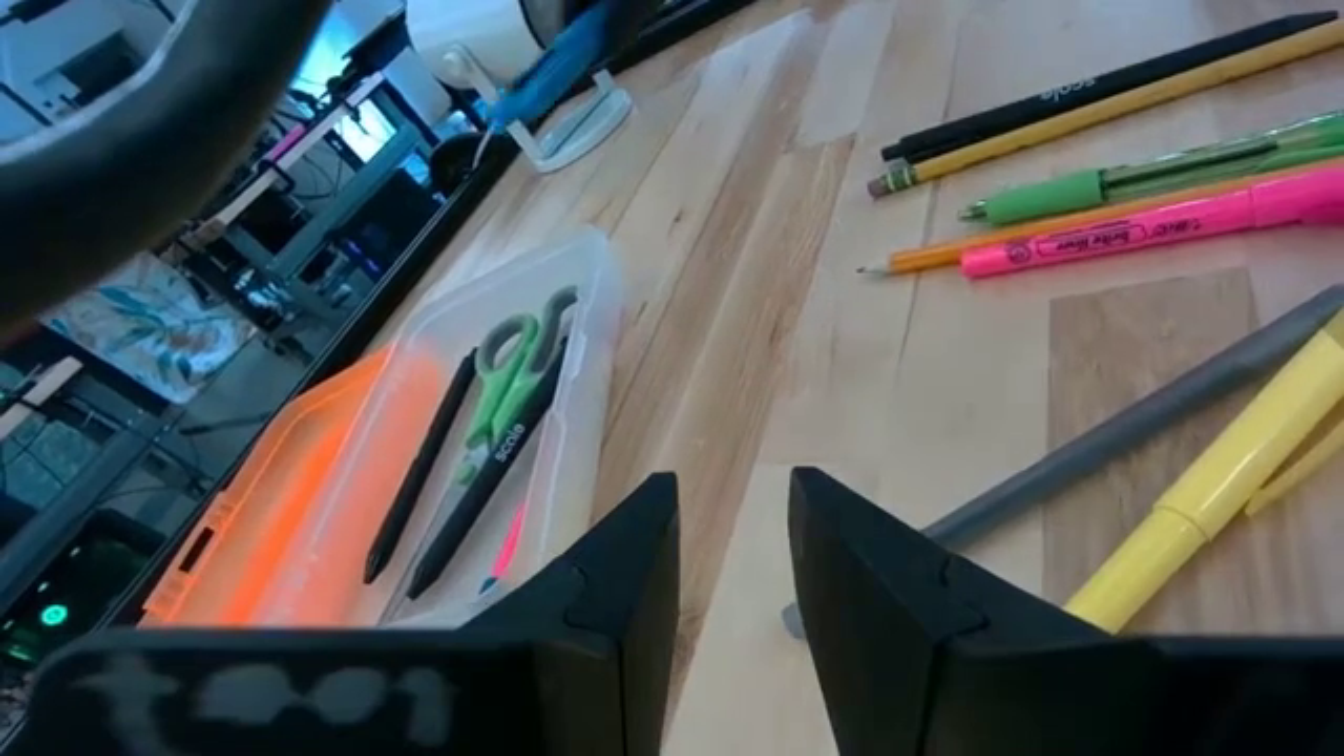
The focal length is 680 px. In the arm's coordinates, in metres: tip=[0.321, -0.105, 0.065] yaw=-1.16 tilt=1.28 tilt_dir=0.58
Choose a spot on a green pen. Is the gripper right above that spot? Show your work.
Green pen: pixel (1305, 143)
Spot straight below the gripper: (888, 702)
Error right in the image ~ 0.148 m
Error up in the image ~ 0.110 m
Image right, in the arm's axes = (cos(yaw), sin(yaw)) = (cos(-1.16), sin(-1.16)) = (0.399, -0.917)
Image up, in the arm's axes = (-sin(yaw), cos(yaw)) = (0.917, 0.399)
Move = error right * image right + error up * image up = 0.148 * (0.399, -0.917) + 0.110 * (0.917, 0.399) = (0.160, -0.092) m
Target = tip + move = (0.321, -0.105) + (0.160, -0.092) = (0.481, -0.197) m
Distance to move = sqrt(0.160**2 + (-0.092)**2) = 0.185 m
Lined up (within 0.02 m)? 0.185 >= 0.02, so no
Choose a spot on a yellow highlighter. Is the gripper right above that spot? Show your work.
Yellow highlighter: pixel (1214, 490)
Spot straight below the gripper: (888, 702)
Error right in the image ~ 0.077 m
Error up in the image ~ 0.019 m
Image right, in the arm's axes = (cos(yaw), sin(yaw)) = (cos(-1.16), sin(-1.16)) = (0.399, -0.917)
Image up, in the arm's axes = (-sin(yaw), cos(yaw)) = (0.917, 0.399)
Move = error right * image right + error up * image up = 0.077 * (0.399, -0.917) + 0.019 * (0.917, 0.399) = (0.048, -0.063) m
Target = tip + move = (0.321, -0.105) + (0.048, -0.063) = (0.369, -0.168) m
Distance to move = sqrt(0.048**2 + (-0.063)**2) = 0.079 m
Lined up (within 0.02 m)? 0.079 >= 0.02, so no
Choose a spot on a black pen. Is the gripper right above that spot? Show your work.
Black pen: pixel (423, 465)
Spot straight below the gripper: (888, 702)
Error right in the image ~ -0.187 m
Error up in the image ~ 0.152 m
Image right, in the arm's axes = (cos(yaw), sin(yaw)) = (cos(-1.16), sin(-1.16)) = (0.399, -0.917)
Image up, in the arm's axes = (-sin(yaw), cos(yaw)) = (0.917, 0.399)
Move = error right * image right + error up * image up = -0.187 * (0.399, -0.917) + 0.152 * (0.917, 0.399) = (0.065, 0.232) m
Target = tip + move = (0.321, -0.105) + (0.065, 0.232) = (0.386, 0.127) m
Distance to move = sqrt(0.065**2 + 0.232**2) = 0.241 m
Lined up (within 0.02 m)? 0.241 >= 0.02, so no
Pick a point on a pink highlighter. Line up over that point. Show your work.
Pink highlighter: pixel (1298, 198)
Spot straight below the gripper: (888, 702)
Error right in the image ~ 0.135 m
Error up in the image ~ 0.090 m
Image right, in the arm's axes = (cos(yaw), sin(yaw)) = (cos(-1.16), sin(-1.16)) = (0.399, -0.917)
Image up, in the arm's axes = (-sin(yaw), cos(yaw)) = (0.917, 0.399)
Move = error right * image right + error up * image up = 0.135 * (0.399, -0.917) + 0.090 * (0.917, 0.399) = (0.136, -0.088) m
Target = tip + move = (0.321, -0.105) + (0.136, -0.088) = (0.457, -0.193) m
Distance to move = sqrt(0.136**2 + (-0.088)**2) = 0.162 m
Lined up already (within 0.02 m)? 0.162 >= 0.02, so no
